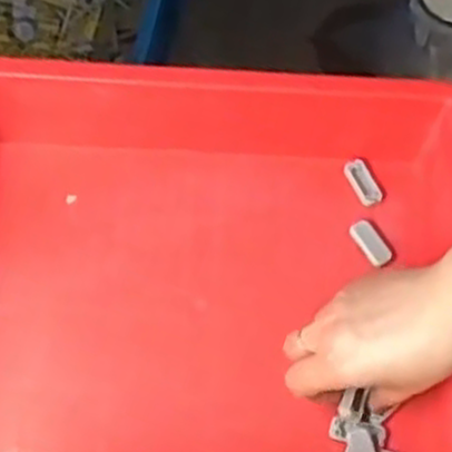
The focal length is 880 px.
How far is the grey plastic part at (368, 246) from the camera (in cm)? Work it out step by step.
Endpoints: (355, 222), (386, 264)
Real span ~ 3.7 cm
Apparent span = sqrt((386 - 355)**2 + (264 - 222)**2) = 52 px
Depth = focal length * real span / apparent span = 880 * 3.7 / 52 = 62.6 cm
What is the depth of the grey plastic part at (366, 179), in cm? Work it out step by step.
Endpoints: (350, 160), (376, 204)
Real span ~ 3.7 cm
Apparent span = sqrt((376 - 350)**2 + (204 - 160)**2) = 51 px
Depth = focal length * real span / apparent span = 880 * 3.7 / 51 = 63.8 cm
